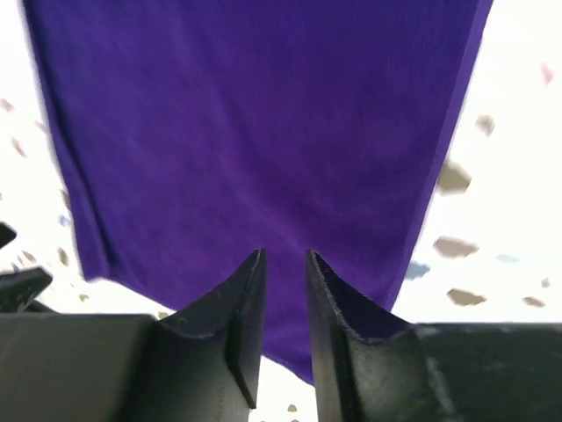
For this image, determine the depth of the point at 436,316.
0.202 m.

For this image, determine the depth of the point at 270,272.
0.236 m.

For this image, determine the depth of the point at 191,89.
0.206 m.

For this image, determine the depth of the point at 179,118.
0.218 m.

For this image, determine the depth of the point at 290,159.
0.198 m.

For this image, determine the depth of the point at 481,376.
0.030 m.

